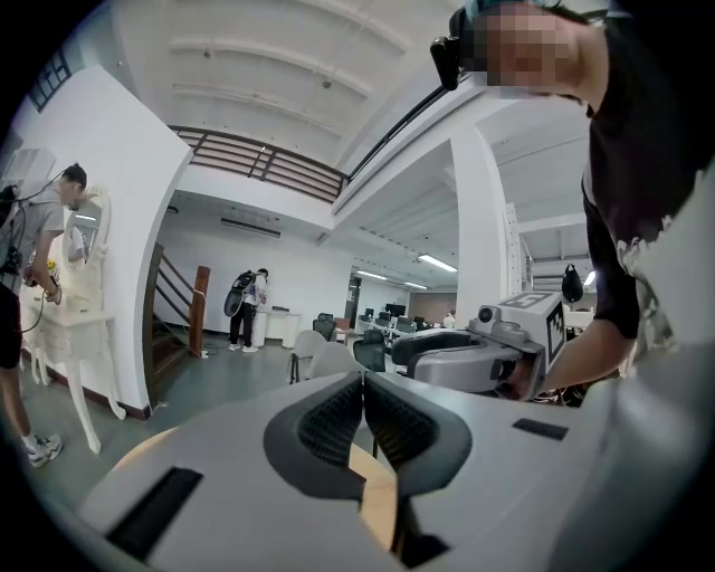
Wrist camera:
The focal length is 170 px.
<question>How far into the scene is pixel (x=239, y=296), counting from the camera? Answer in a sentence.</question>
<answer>The camera is 2.76 meters from pixel (x=239, y=296).</answer>
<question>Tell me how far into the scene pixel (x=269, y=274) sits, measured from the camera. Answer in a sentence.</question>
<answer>That's 3.50 meters.</answer>
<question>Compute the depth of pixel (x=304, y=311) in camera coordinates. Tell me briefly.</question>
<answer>Approximately 3.94 meters.</answer>
